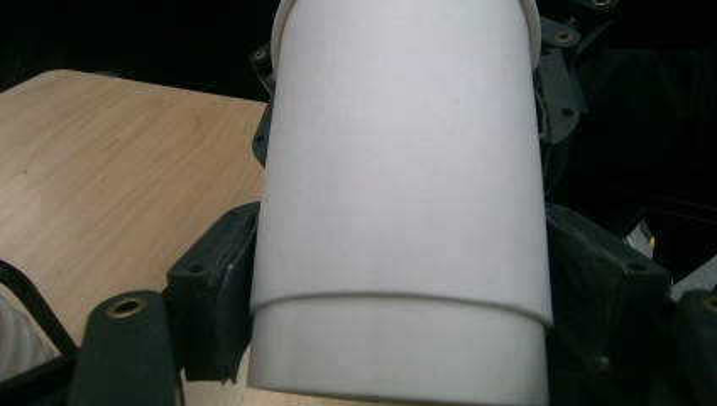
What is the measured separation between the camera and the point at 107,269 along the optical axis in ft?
0.941

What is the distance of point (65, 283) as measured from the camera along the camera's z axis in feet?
0.901

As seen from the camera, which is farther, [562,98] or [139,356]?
[562,98]

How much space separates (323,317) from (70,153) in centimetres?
44.9

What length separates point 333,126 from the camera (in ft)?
0.219

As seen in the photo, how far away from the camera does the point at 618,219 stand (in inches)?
15.64

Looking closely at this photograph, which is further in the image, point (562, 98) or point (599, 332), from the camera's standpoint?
point (562, 98)

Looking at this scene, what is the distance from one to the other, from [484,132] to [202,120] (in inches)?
18.11

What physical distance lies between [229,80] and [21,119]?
0.754 metres

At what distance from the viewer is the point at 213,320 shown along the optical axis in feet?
0.223

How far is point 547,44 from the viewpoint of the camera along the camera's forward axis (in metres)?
0.122

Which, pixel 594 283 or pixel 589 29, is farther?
pixel 589 29

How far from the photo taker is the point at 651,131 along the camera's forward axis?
12.24 inches

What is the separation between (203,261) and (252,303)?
1.3cm

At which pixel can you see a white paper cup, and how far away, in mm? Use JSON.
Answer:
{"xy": [403, 170], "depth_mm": 63}

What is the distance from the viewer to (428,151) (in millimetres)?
63

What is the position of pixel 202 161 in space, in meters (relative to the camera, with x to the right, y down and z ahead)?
(-0.171, -0.046, 0.400)

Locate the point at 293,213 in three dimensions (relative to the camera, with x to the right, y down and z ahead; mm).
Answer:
(-12, 2, 68)
